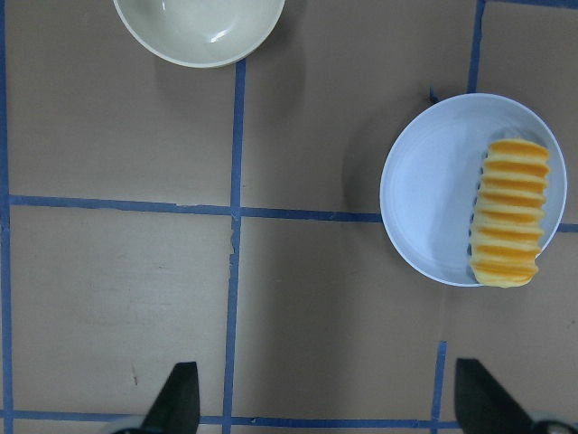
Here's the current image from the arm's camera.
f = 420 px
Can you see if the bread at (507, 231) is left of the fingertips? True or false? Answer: False
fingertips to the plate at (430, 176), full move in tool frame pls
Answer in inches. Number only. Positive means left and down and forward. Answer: (-5.4, -2.8, 11.7)
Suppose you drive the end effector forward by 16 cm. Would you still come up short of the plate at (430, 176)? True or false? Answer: True
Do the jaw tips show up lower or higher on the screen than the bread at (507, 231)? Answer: Lower
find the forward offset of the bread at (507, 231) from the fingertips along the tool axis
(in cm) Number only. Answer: 25.3
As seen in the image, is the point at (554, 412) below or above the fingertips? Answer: Below
